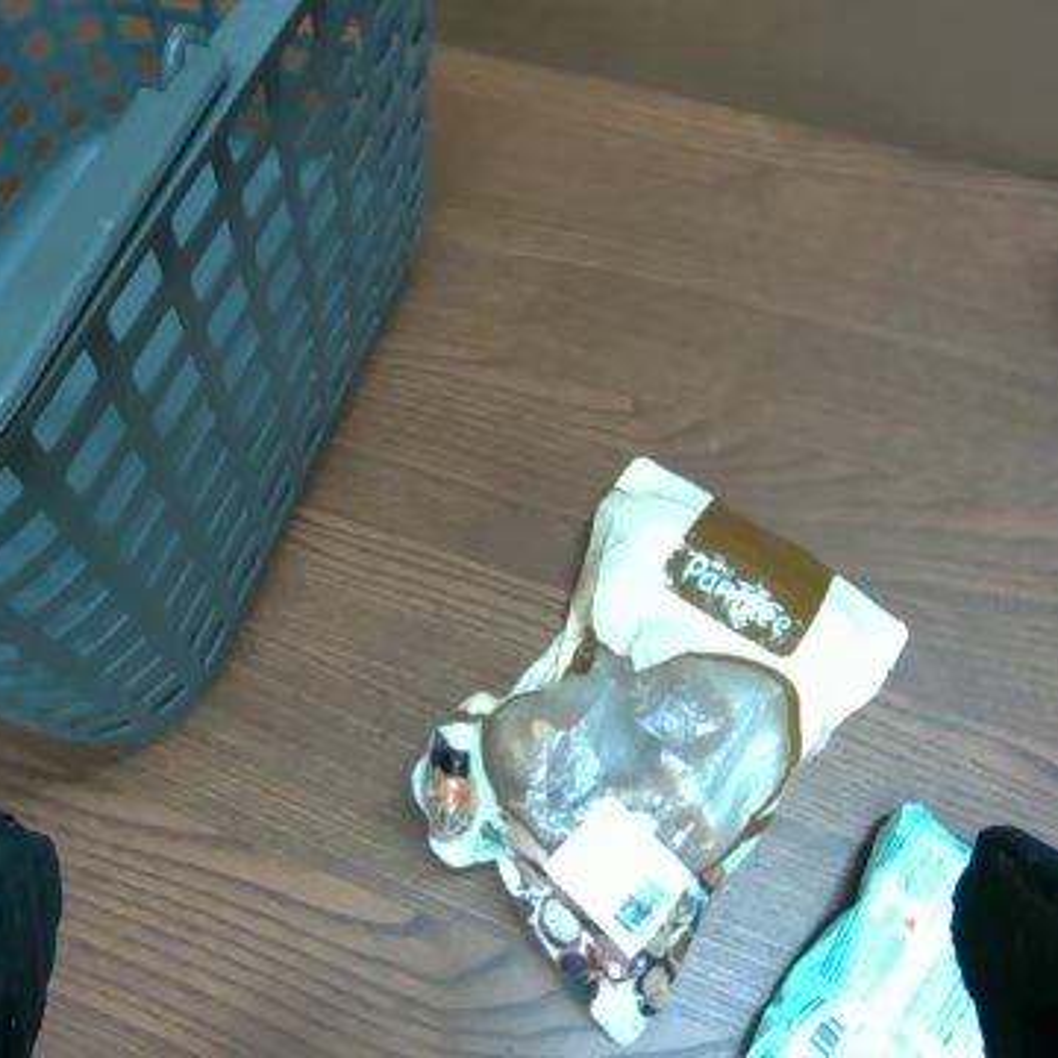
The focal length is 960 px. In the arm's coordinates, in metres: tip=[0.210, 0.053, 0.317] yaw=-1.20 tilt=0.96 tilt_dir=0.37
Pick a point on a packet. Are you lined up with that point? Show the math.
Packet: at (601, 780)
Spot straight below the gripper: (485, 1011)
Offset right in the image: about 0.045 m
Offset up in the image: about 0.083 m
Image right, in the arm's axes = (cos(yaw), sin(yaw)) = (cos(-1.20), sin(-1.20)) = (0.362, -0.932)
Image up, in the arm's axes = (-sin(yaw), cos(yaw)) = (0.932, 0.362)
Move = offset right * image right + offset up * image up = 0.045 * (0.362, -0.932) + 0.083 * (0.932, 0.362) = (0.094, -0.012) m
Goal = tip + move = (0.210, 0.053) + (0.094, -0.012) = (0.304, 0.041) m
Distance to move = sqrt(0.094^2 + (-0.012)^2) = 0.095 m
Lined up (within 0.02 m)? 0.095 >= 0.02, so no
